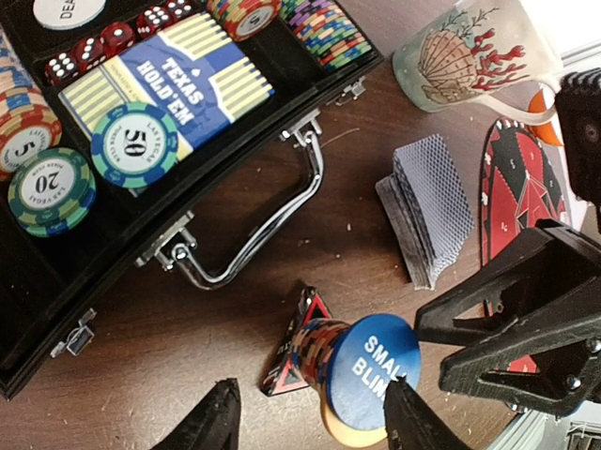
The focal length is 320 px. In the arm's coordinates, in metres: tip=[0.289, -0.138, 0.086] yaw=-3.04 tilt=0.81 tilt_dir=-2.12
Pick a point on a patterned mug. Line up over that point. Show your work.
Patterned mug: pixel (483, 47)
Going straight down, the gripper lands at: (236, 353)
Error right in the picture ≈ 0.138 m
Error up in the picture ≈ 0.204 m
Picture right, in the arm's axes = (cos(yaw), sin(yaw)) = (cos(-3.04), sin(-3.04)) = (-0.995, -0.101)
Picture up, in the arm's axes = (-sin(yaw), cos(yaw)) = (0.101, -0.995)
Move = error right * picture right + error up * picture up = 0.138 * (-0.995, -0.101) + 0.204 * (0.101, -0.995) = (-0.117, -0.217) m
Target = tip + move = (0.289, -0.138) + (-0.117, -0.217) = (0.172, -0.355) m
Length of the move = sqrt((-0.117)^2 + (-0.217)^2) = 0.247 m
Lined up before moving (within 0.02 m)? 0.247 >= 0.02, so no
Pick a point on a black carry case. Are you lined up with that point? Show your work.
Black carry case: pixel (54, 277)
Going straight down, the gripper lands at: (236, 353)
Error right in the picture ≈ -0.090 m
Error up in the picture ≈ 0.035 m
Picture right, in the arm's axes = (cos(yaw), sin(yaw)) = (cos(-3.04), sin(-3.04)) = (-0.995, -0.101)
Picture up, in the arm's axes = (-sin(yaw), cos(yaw)) = (0.101, -0.995)
Move = error right * picture right + error up * picture up = -0.090 * (-0.995, -0.101) + 0.035 * (0.101, -0.995) = (0.093, -0.026) m
Target = tip + move = (0.289, -0.138) + (0.093, -0.026) = (0.382, -0.164) m
Length of the move = sqrt(0.093^2 + (-0.026)^2) = 0.097 m
Lined up (within 0.02 m)? 0.097 >= 0.02, so no
